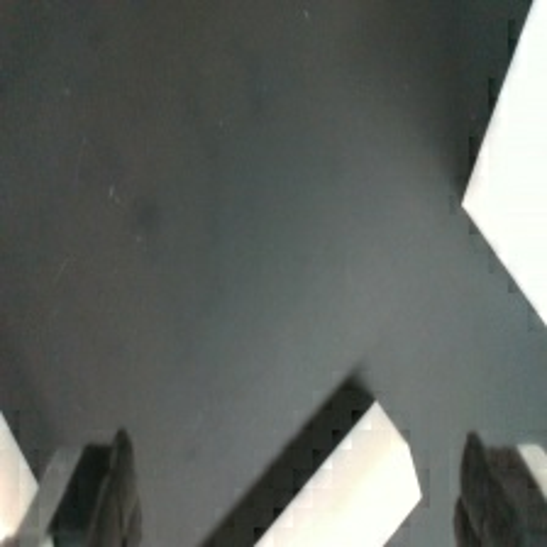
Comparing the spot at pixel 137,435 with the spot at pixel 455,113, the object at greater depth is the spot at pixel 455,113.
From the lens, the shell at 372,477 is about 19.5 centimeters away.
The distance from the camera to the spot at pixel 284,230 is 19.2 centimeters.
The distance between the lens and the spot at pixel 123,362 is 17.8 centimeters.
The spot at pixel 455,108 is more remote from the camera than the spot at pixel 62,367 by 4.1 centimeters.
